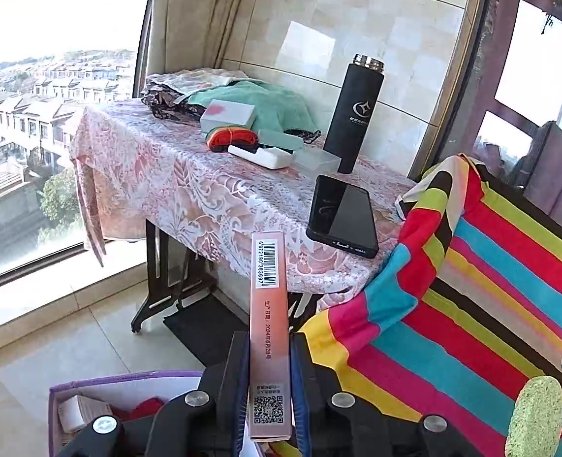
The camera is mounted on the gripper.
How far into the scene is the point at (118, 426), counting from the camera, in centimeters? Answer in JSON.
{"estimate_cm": 5.7}
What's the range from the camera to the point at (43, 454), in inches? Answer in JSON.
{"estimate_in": 18.0}
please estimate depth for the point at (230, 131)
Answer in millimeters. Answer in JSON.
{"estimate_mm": 452}
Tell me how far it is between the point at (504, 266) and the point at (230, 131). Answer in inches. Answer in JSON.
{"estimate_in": 23.5}
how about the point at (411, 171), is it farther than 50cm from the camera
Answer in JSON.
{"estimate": true}
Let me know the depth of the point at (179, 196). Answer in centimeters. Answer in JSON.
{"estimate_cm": 43.9}
